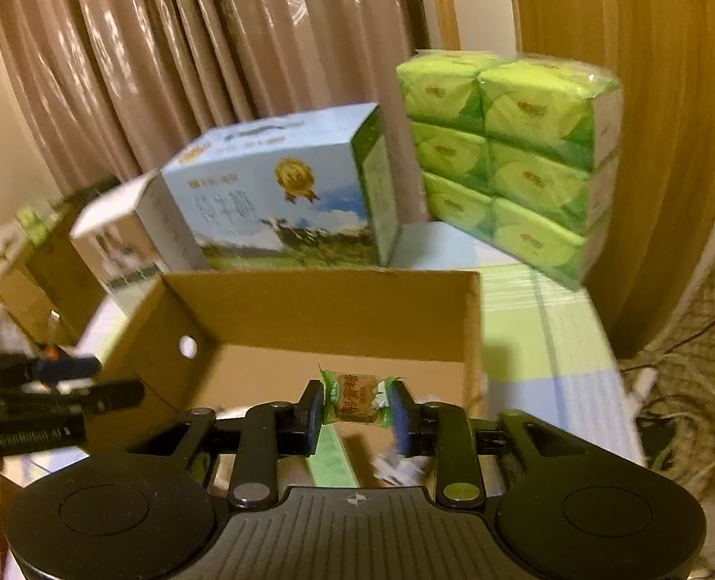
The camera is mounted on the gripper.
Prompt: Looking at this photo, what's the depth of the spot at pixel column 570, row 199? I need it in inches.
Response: About 12.4 in.

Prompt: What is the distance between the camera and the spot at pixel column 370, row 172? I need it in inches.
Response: Around 14.8 in.

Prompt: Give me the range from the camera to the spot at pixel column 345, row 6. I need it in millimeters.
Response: The camera is 922 mm from the spot at pixel column 345, row 6.

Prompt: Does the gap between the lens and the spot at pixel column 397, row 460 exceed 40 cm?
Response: no

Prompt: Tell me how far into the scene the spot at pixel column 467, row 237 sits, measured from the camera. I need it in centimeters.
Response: Roughly 49.7 cm from the viewpoint.

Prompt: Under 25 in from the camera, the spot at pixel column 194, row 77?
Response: no

